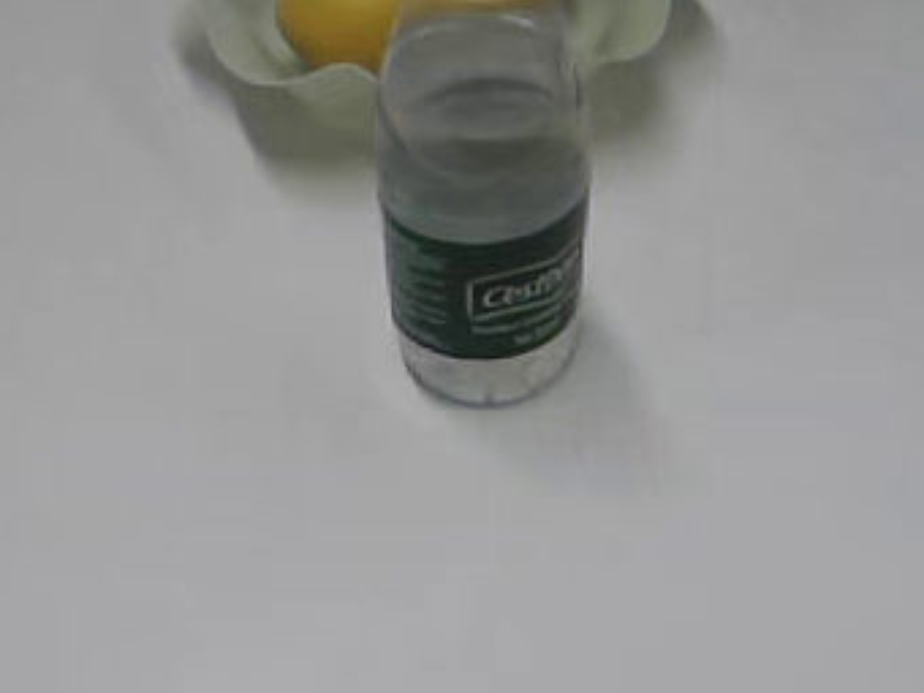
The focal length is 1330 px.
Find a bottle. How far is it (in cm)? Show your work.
Location: (482, 126)
Opposite edges: (379, 146), (585, 146)
Apparent size = 585 - 379 = 206 px
True size: about 5.6 cm
Distance from the camera = focal length * true size / apparent size = 1330 * 5.6 / 206 = 36.2 cm
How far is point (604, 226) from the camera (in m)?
0.484
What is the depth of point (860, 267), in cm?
47.7
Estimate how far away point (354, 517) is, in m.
0.408
